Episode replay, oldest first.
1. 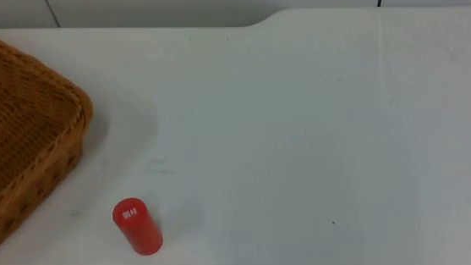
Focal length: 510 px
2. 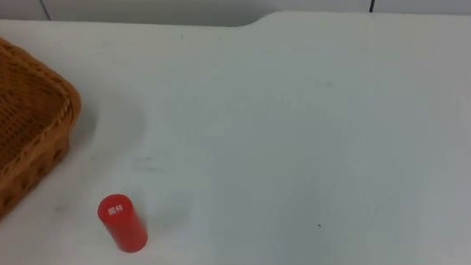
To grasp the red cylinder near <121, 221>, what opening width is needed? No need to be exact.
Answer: About 3 cm
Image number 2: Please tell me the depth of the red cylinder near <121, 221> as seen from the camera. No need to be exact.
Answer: About 43 cm
